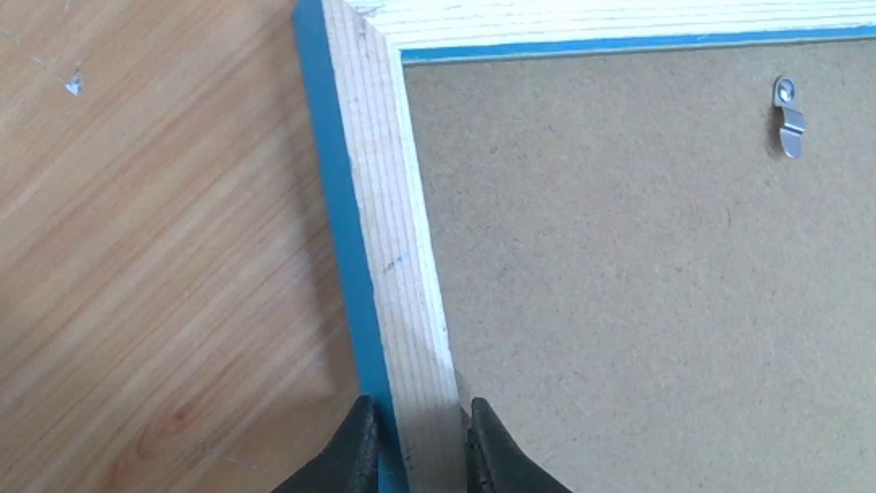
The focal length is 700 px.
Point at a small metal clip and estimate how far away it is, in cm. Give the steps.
Location: (784, 89)
Edge pixels: (782, 76), (796, 157)
Apparent size = sqrt((796 - 782)**2 + (157 - 76)**2) = 82 px
Actual size ~ 2.2 cm
Depth = focal length * actual size / apparent size = 700 * 2.2 / 82 = 18.8 cm
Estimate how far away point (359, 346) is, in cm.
14.5
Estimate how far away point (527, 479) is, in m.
0.099
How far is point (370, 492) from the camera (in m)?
0.119
